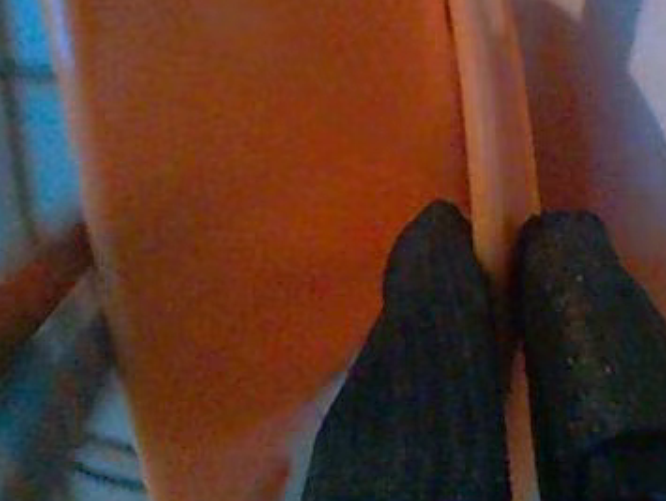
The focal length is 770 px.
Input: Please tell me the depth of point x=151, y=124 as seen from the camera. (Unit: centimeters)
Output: It's about 10.0cm away.
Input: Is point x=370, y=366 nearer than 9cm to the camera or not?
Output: yes
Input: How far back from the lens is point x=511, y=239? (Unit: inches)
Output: About 3.4in.
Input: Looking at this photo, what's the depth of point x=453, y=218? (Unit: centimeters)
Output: Maybe 9.0cm.
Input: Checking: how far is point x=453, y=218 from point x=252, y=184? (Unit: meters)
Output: That's roughly 0.032m.
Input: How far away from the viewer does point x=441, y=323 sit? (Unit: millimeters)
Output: Around 71mm.
